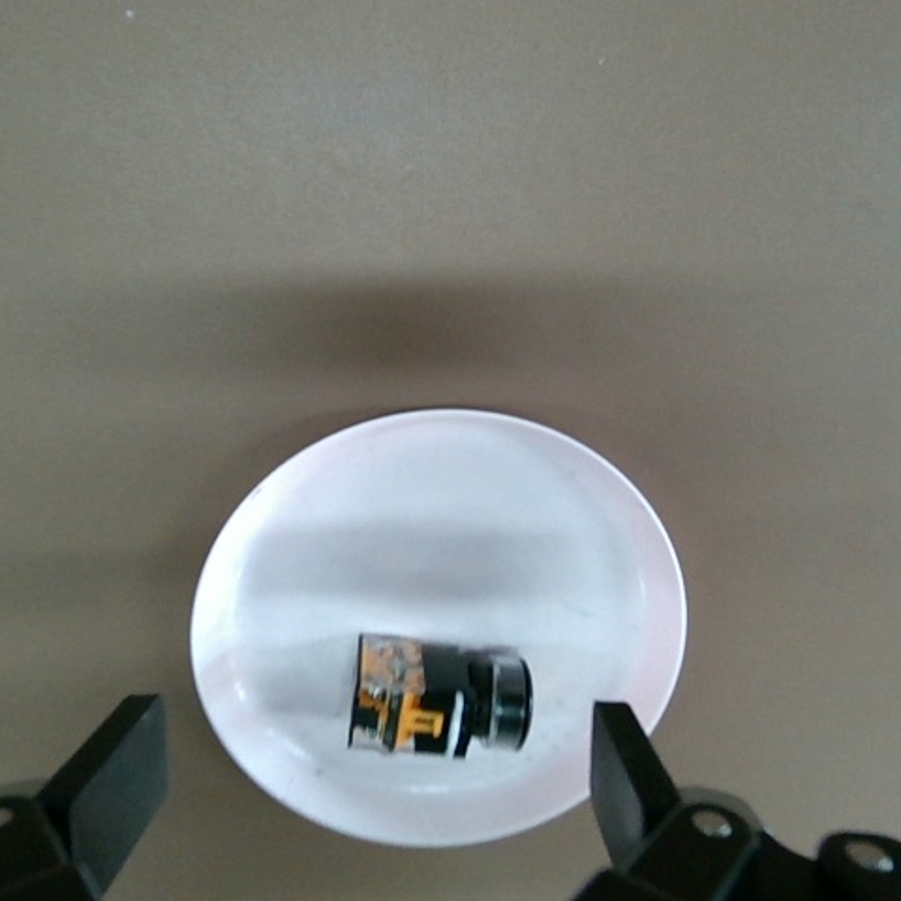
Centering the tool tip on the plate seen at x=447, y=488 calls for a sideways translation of 0.018 m right.
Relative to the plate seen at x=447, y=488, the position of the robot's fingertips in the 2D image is lower.
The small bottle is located 0.100 m from the end effector's fingertips.
